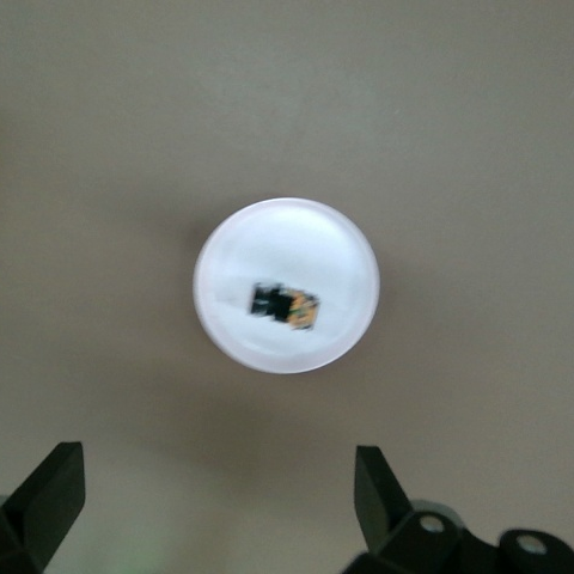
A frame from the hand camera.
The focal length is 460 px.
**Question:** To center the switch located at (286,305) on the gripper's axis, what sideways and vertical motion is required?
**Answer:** 46 mm to the right, 7 mm up

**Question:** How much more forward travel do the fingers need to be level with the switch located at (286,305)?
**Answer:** 309 mm

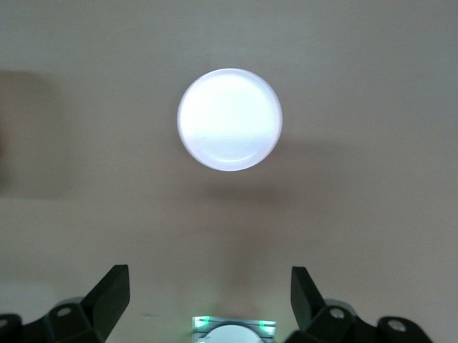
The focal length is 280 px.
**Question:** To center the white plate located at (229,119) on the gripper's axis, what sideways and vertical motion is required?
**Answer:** 12 mm to the right, 117 mm up

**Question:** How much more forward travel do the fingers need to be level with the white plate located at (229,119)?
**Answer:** 368 mm

